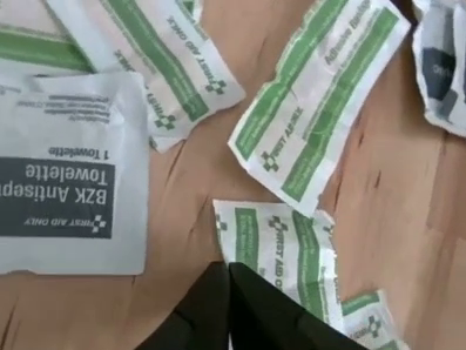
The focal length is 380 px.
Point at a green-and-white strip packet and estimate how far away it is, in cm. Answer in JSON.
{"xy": [282, 251], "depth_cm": 11.9}
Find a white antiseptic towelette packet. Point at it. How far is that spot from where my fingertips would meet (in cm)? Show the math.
Where the fingertips would meet: pixel (229, 279), depth ≈ 10.9 cm
White antiseptic towelette packet: pixel (41, 189), depth ≈ 10.1 cm
Ahead = object depth − fingertip depth = 10.1 − 10.9 = -0.8 cm
Right of the fingertips ≈ -5.1 cm
Down from the fingertips ≈ -2.5 cm
Distance = √(ahead² + right² + down²) = √((-0.8)² + (-5.1)² + (-2.5)²) = 5.7 cm
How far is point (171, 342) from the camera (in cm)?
6.3
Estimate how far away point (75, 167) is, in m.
0.104
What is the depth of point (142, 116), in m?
0.111
